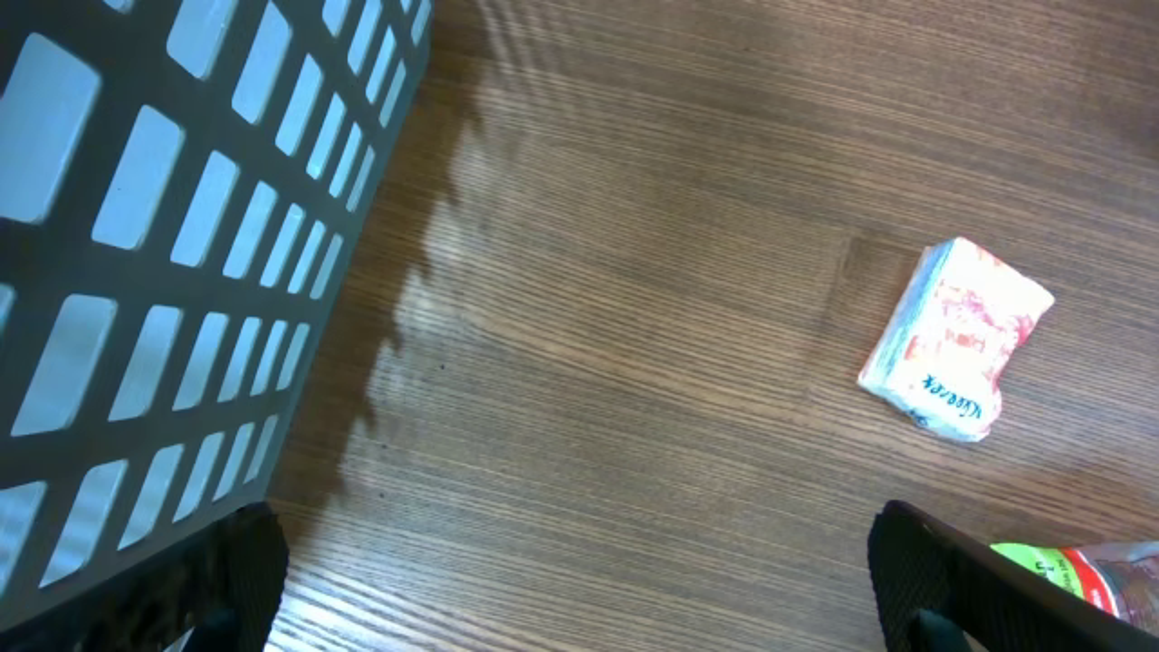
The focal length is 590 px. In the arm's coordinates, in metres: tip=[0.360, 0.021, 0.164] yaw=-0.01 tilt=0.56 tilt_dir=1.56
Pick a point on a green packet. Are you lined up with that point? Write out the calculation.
Green packet: at (1109, 571)
Spot straight below the gripper: (577, 439)
Error right in the image ≈ 0.225 m
Error up in the image ≈ -0.051 m
Image right, in the arm's axes = (cos(yaw), sin(yaw)) = (cos(-0.01), sin(-0.01)) = (1.000, -0.010)
Image up, in the arm's axes = (-sin(yaw), cos(yaw)) = (0.010, 1.000)
Move = error right × image right + error up × image up = 0.225 × (1.000, -0.010) + (-0.051) × (0.010, 1.000) = (0.224, -0.053) m
New position = tip + move = (0.360, 0.021) + (0.224, -0.053) = (0.584, -0.032) m
Distance to move = √(0.224² + (-0.053)²) = 0.230 m
Lined up (within 0.02 m)? 0.230 ≥ 0.02, so no
